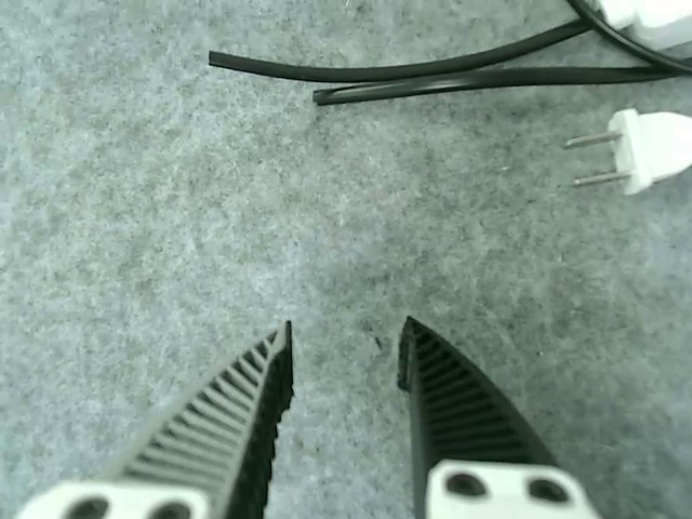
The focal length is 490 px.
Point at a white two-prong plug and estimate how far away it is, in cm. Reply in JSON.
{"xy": [652, 143], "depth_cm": 14.2}
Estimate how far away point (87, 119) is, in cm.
19.1
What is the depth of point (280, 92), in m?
0.180
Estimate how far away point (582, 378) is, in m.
0.145
